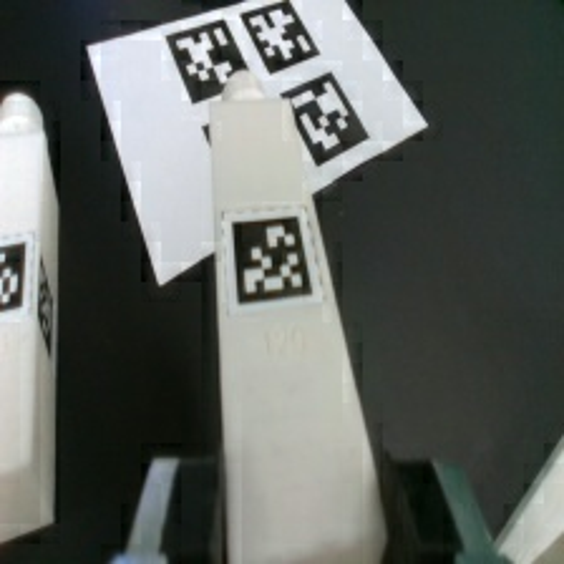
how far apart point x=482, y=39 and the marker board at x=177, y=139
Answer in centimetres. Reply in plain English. distance from point x=482, y=39 to the marker board at x=177, y=139 is roughly 29 centimetres
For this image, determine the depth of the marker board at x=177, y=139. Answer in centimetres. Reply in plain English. Along the camera's viewing axis, the marker board at x=177, y=139 is 25 centimetres out.
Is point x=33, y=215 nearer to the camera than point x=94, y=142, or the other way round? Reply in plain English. Of point x=94, y=142 and point x=33, y=215, the shallower in depth is point x=33, y=215.
